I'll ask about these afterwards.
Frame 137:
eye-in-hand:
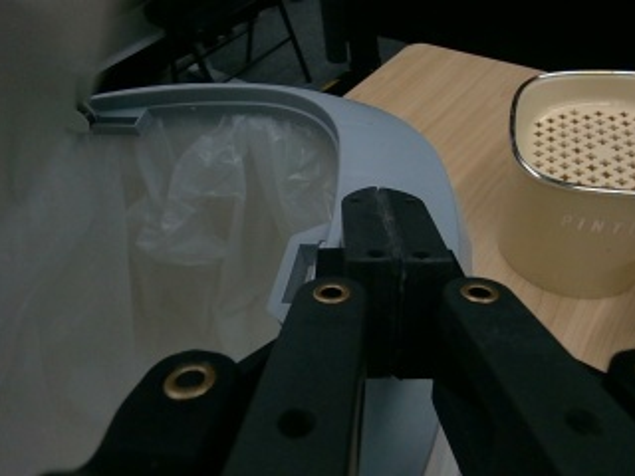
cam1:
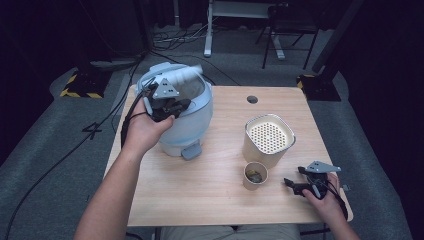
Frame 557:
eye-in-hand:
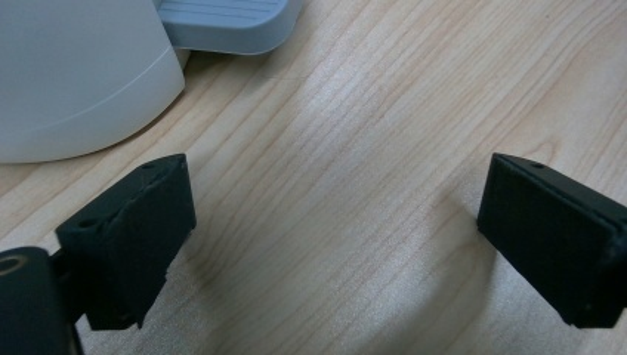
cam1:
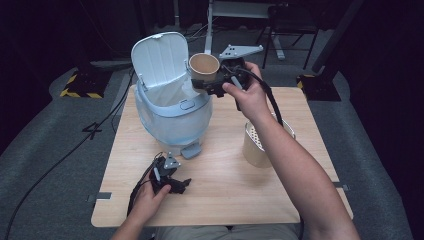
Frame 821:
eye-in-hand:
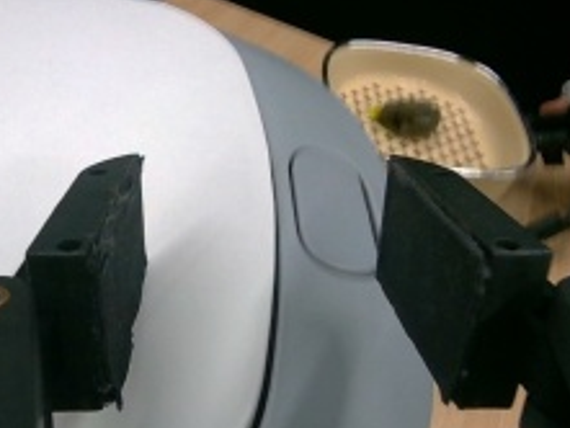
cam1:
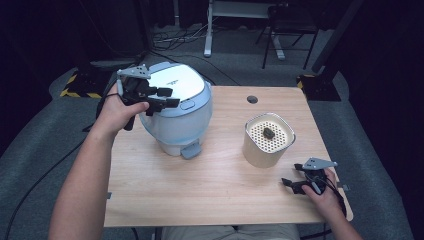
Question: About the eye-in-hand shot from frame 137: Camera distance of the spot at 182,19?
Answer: Approximately 64.2 inches.

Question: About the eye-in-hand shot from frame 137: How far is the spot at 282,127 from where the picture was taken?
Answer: Approximately 7.5 inches.

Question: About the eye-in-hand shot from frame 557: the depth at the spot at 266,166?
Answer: Approximately 4.2 inches.

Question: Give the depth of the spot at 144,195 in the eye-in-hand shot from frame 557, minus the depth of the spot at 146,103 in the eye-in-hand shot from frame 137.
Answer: -5.2 inches.

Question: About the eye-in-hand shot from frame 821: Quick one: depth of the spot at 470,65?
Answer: Approximately 17.7 inches.

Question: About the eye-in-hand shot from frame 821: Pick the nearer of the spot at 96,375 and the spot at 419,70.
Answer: The spot at 96,375.

